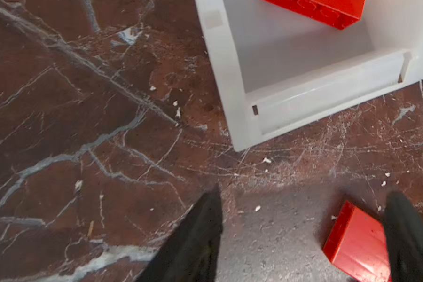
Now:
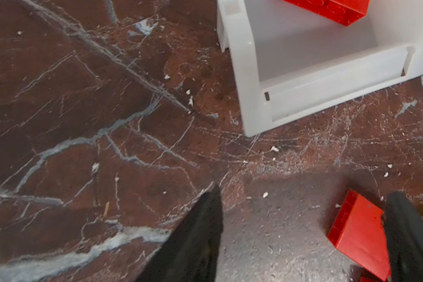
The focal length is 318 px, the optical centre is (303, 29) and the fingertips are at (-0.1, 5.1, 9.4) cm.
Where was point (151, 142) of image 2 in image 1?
[137, 156]
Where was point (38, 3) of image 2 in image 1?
[15, 14]
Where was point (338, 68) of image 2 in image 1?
[332, 77]
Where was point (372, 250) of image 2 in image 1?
[369, 263]
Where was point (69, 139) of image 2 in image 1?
[50, 156]
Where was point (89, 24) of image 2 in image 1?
[69, 35]
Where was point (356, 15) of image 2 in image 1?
[351, 19]
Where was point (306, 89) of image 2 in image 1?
[297, 101]
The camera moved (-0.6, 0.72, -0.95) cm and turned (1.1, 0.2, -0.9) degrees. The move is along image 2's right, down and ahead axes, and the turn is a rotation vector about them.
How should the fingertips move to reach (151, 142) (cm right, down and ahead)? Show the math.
In image 1: (137, 156)
Lens distortion: small
With the camera's turn undone = (137, 156) rotated by (-1.1, -0.2, 0.9) degrees = (132, 161)
Parallax in x = 132 - 151 = -19 px
Pixels from centre = 132 - 303 = -171 px
Depth = (focal length · move right - pixels from centre · move ahead) / parallax = (318 · (-0.6) - (-171) · (-0.95)) / (-19) = (-190.8 - 162.45) / (-19) = -353.25 / (-19) = 18.6 cm
Right of the camera ≈ -8.9 cm
Down from the camera ≈ 6.2 cm
From the fingertips = (right, down, depth) - fingertips = (-8.9, 6.2, 18.6) - (-0.1, 5.1, 9.4) = (-8.8, 1.1, 9.2) cm
Between the fingers? no
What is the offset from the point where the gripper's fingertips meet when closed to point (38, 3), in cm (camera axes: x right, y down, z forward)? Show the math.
In image 1: (15, 14)
Lens distortion: small
With the camera's turn undone = (15, 14) rotated by (-1.1, -0.2, 0.9) degrees = (13, 16)
Parallax in x = 13 - 38 = -25 px
Pixels from centre = 13 - 303 = -290 px
Depth = (focal length · move right - pixels from centre · move ahead) / parallax = (318 · (-0.6) - (-290) · (-0.95)) / (-25) = (-190.8 - 275.5) / (-25) = -466.3 / (-25) = 18.7 cm
Right of the camera = (x - centre x) · depth / focal length = (38 - 303) · 18.7 / 318 = -15.6 cm
Down from the camera = (y - centre y) · depth / focal length = (3 - 29) · 18.7 / 318 = -1.5 cm
From the fingertips = (right, down, depth) - fingertips = (-15.6, -1.5, 18.7) - (-0.1, 5.1, 9.4) = (-15.5, -6.6, 9.3) cm
Between the fingers? no
